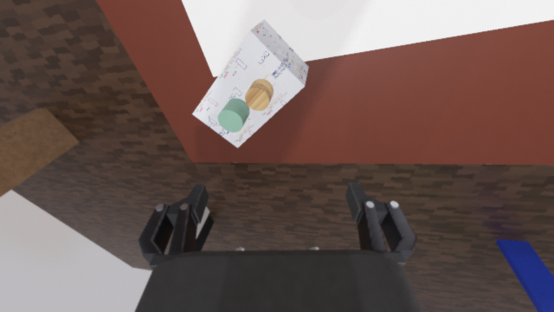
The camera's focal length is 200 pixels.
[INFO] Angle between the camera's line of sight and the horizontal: 46°
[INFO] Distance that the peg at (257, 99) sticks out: 1 inch
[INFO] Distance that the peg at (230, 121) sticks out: 1 inch
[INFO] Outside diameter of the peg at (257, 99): 1 inch
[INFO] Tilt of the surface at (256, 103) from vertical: 90°
